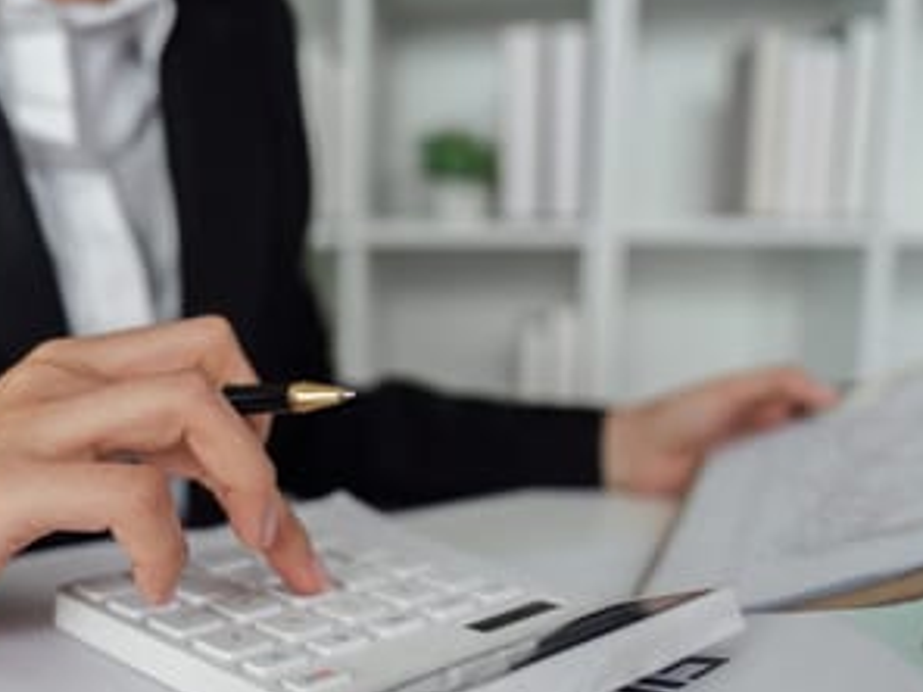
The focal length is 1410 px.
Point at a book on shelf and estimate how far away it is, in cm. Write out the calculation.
Pixel: (806, 120)
Edge pixels: (793, 216), (821, 32)
Size in the image = √((821 - 793)² + (216 - 32)²) = 186 px
True size ≈ 23.0 cm
Distance = focal length × true size / size in the image = 1410 × 23.0 / 186 = 174.4 cm
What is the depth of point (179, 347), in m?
0.733
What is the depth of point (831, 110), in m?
1.724
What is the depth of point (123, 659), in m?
0.658
